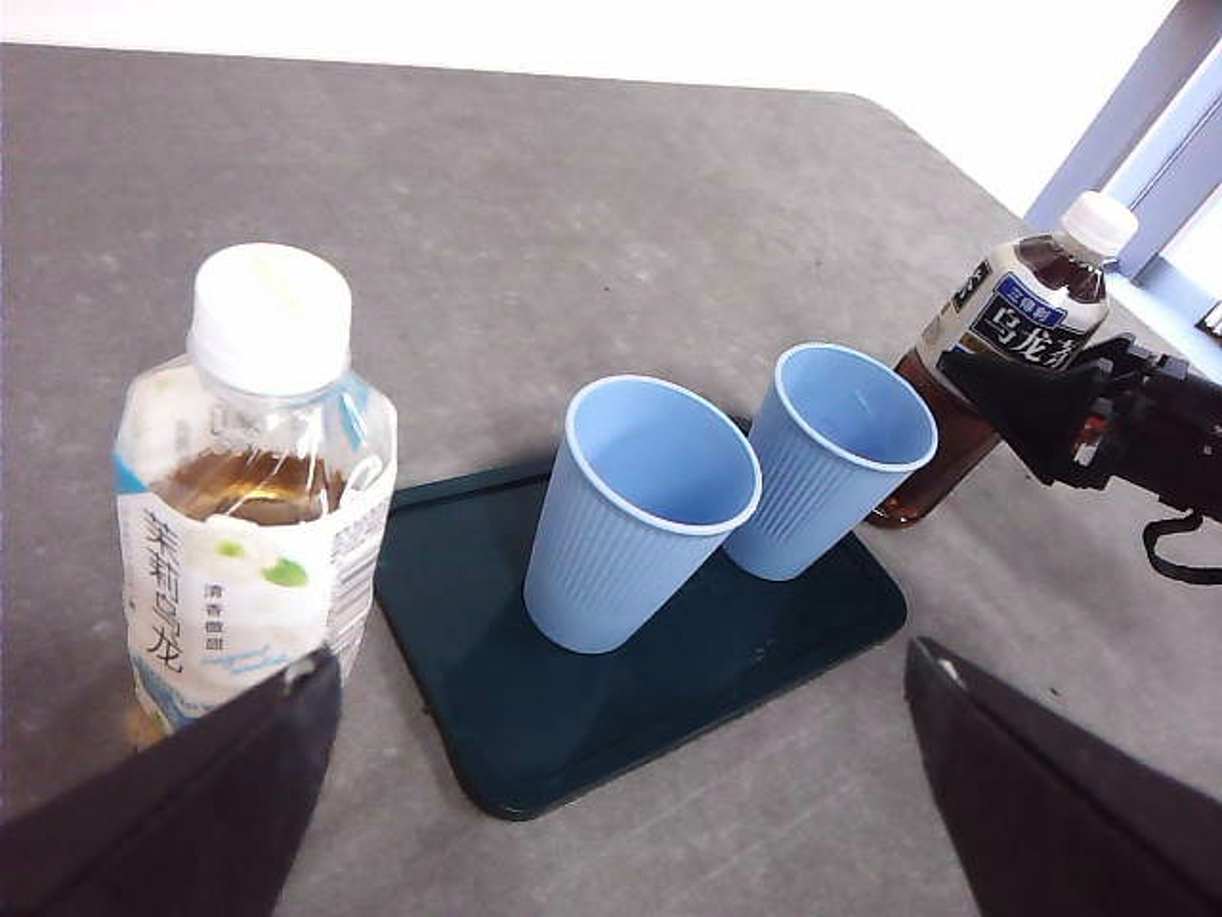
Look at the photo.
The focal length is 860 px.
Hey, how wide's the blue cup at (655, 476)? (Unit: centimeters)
7.5
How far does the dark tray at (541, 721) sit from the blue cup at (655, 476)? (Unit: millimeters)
117
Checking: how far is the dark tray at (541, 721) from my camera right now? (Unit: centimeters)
36.6
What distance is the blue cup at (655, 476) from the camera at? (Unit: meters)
0.392
